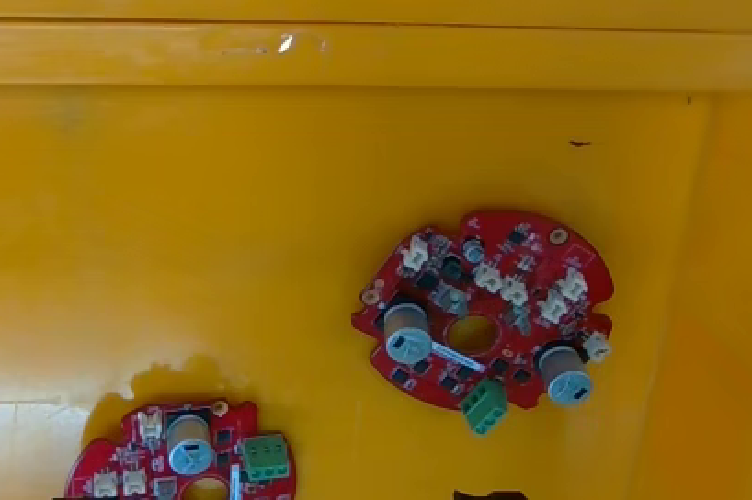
Can you tell how far the silver cylinder at pixel <190, 445> is from the camera, in millimetres? A rough figure will do.
262mm from the camera.
Looking at the picture, what's the actual width of the silver cylinder at pixel <190, 445>, in millimetres? A rough figure will do.
About 16mm across.
